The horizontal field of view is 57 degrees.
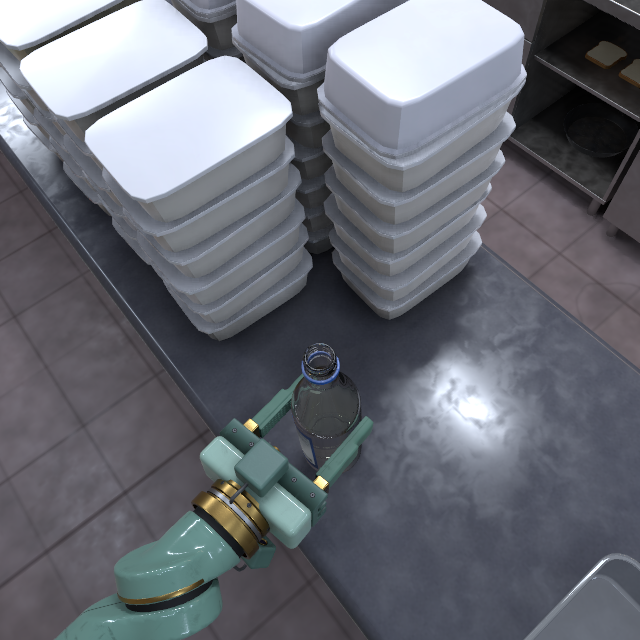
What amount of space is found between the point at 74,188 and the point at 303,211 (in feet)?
1.428

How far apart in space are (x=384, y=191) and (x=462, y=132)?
0.278 ft

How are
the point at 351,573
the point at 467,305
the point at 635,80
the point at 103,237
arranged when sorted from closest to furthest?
the point at 351,573 < the point at 467,305 < the point at 103,237 < the point at 635,80

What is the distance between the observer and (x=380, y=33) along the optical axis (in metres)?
0.506

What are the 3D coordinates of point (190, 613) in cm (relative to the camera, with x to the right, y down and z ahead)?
(-9.8, 22.2, 44.2)

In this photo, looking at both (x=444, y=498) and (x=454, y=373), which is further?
(x=454, y=373)

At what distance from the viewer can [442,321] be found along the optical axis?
744 millimetres

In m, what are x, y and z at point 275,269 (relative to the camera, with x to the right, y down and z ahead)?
(-0.053, -0.060, 0.700)

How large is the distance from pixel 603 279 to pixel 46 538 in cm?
210.1

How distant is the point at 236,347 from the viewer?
0.743m

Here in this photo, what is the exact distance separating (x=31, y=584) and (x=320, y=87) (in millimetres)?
1804

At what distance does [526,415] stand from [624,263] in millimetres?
1792

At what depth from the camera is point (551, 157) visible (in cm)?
228.7

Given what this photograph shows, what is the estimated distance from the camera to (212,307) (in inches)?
26.05

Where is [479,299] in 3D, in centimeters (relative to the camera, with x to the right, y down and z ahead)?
(20.6, -2.7, 75.7)

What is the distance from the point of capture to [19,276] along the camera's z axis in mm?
2332

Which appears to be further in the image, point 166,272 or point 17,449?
point 17,449

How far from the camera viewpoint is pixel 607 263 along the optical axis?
7.203 ft

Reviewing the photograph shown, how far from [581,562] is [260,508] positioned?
0.346 m

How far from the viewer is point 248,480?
48.1 centimetres

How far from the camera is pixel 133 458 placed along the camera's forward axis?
6.340 feet

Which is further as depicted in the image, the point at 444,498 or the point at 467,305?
the point at 467,305

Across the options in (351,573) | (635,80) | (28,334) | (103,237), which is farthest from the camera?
(28,334)
